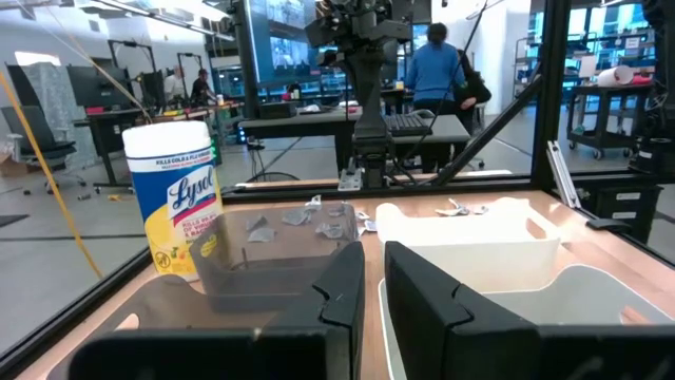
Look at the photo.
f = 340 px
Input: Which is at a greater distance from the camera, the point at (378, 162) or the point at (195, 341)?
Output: That would be the point at (378, 162).
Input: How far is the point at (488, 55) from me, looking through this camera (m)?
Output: 4.251 meters from the camera.
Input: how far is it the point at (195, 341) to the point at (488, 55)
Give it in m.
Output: Roughly 4.933 meters in a straight line.
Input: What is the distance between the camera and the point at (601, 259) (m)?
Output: Looks like 0.451 meters.
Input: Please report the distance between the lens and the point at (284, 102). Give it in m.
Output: Depth: 1.152 meters.
